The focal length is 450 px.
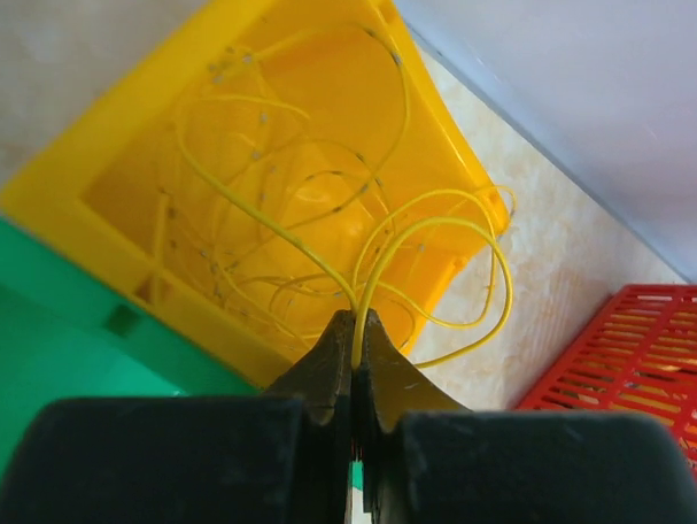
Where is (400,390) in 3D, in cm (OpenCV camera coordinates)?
(0.9, 2.3, 8.1)

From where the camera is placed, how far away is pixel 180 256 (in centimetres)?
18.6

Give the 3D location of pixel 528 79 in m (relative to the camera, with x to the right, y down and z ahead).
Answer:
(0.123, -0.124, 0.303)

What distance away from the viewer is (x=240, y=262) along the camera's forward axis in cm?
20.1

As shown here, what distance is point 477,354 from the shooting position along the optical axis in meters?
0.337

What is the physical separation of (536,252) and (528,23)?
0.191m

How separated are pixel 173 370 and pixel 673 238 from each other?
0.627 metres

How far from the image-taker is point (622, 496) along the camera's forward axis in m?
0.029

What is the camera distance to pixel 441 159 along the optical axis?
0.183 meters

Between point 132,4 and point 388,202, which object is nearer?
point 132,4

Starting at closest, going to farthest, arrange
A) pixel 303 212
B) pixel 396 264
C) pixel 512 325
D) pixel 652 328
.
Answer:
1. pixel 303 212
2. pixel 396 264
3. pixel 512 325
4. pixel 652 328

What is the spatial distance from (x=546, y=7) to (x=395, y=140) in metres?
0.128

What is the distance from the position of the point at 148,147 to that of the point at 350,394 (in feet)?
0.454

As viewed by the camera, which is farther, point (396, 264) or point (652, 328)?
point (652, 328)

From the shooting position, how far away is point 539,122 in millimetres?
353

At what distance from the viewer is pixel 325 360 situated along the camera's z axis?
0.098 metres

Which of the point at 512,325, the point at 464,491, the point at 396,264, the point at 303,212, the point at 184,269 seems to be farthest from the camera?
the point at 512,325

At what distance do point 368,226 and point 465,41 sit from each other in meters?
0.139

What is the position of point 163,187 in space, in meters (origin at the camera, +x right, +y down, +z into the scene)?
(-0.073, -0.029, 0.176)

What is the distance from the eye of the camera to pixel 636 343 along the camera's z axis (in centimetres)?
39.2

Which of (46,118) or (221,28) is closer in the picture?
(221,28)

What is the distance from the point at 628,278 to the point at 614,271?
4.5 cm

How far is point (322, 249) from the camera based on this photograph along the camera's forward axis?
23.0 centimetres
